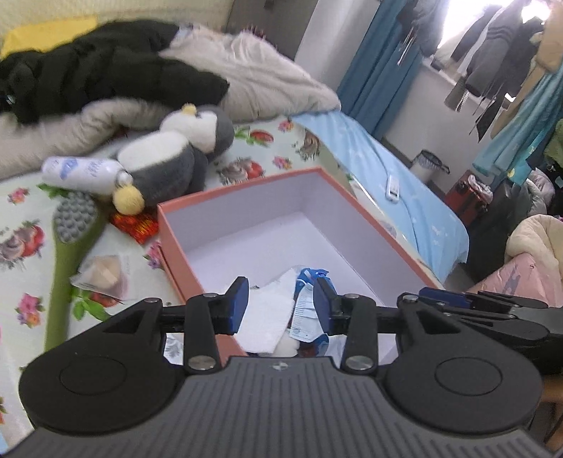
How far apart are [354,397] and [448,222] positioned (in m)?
0.909

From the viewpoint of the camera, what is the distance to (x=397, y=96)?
2.079 meters

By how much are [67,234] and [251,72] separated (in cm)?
84.2

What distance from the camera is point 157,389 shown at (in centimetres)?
4.6

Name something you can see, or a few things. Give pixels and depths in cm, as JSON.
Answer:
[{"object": "open orange box", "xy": [174, 243], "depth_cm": 30.1}, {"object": "green long-handled brush", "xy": [68, 247], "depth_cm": 32.1}, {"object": "red wrapper", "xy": [136, 225], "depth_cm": 40.5}, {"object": "white bottle", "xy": [82, 170], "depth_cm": 34.9}, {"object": "beige blanket", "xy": [267, 75], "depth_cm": 91.4}, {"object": "wrapped sponge", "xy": [102, 278], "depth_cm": 32.5}]

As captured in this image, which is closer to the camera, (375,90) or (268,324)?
(268,324)

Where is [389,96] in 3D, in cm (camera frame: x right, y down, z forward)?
(99.0, -121.2, 209.6)

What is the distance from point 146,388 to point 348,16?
2480 millimetres

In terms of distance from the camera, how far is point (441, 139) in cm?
199.8

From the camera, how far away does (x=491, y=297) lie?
199 mm

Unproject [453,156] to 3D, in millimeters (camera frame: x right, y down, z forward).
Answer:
(1537, -639, 1975)

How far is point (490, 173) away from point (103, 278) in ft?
5.220

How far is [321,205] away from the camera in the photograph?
52.0cm

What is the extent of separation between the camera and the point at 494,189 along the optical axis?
159.2 cm

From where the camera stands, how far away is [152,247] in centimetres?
41.2

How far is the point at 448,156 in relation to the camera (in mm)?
2008

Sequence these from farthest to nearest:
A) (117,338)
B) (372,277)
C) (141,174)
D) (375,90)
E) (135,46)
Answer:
(375,90) → (135,46) → (372,277) → (141,174) → (117,338)

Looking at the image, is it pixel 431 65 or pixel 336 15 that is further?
pixel 336 15
